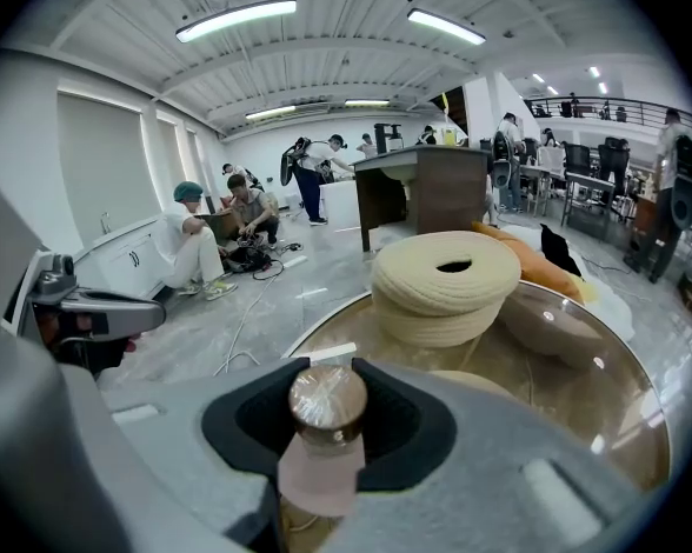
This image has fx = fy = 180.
- Depth estimate for pixel [358, 299], please.
A: 0.07 m B: 0.19 m C: 0.12 m D: 0.32 m
- D
- Where along the depth axis is pixel [227, 142], counting from the camera?
A: 3.62 m B: 14.65 m C: 9.19 m D: 5.77 m
- A
- How far apart are pixel [227, 142] and pixel [470, 141] in real space, point to point?
A: 4.28 m B: 6.13 m C: 8.78 m
- B
- How far off is pixel [470, 141] from whoever took this picture?
A: 2.82 m B: 4.25 m C: 1.87 m
- A
- How far off is pixel [245, 264] from whoever took this picture?
A: 0.45 m B: 1.52 m C: 0.83 m D: 2.77 m
- B
